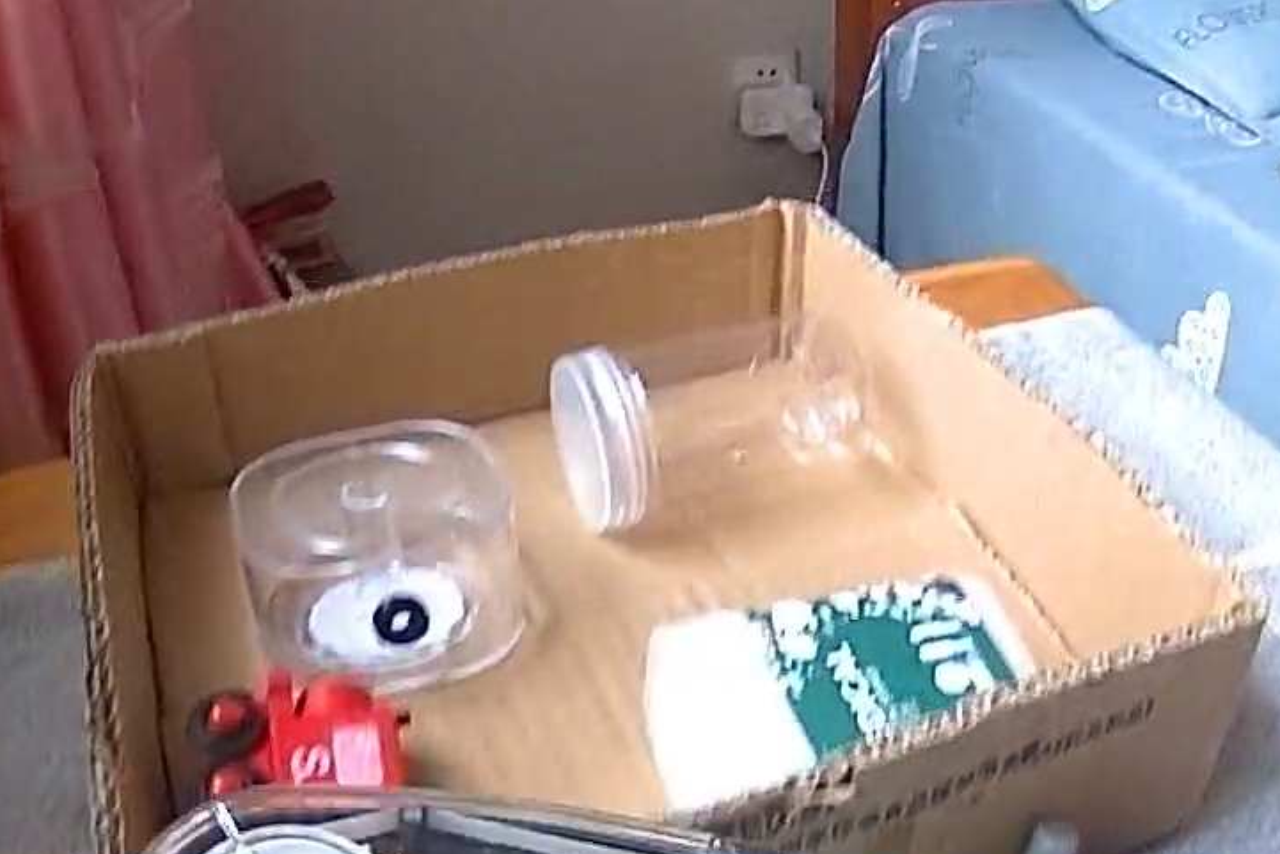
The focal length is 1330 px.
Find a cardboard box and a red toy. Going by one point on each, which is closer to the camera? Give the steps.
Cardboard box: pixel (1108, 748), depth ~ 26.5 cm
Red toy: pixel (309, 732), depth ~ 30.2 cm
Comparison: 26.5 < 30.2
Answer: cardboard box
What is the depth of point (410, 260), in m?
1.500
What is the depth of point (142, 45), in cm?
96.4
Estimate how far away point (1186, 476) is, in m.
0.430
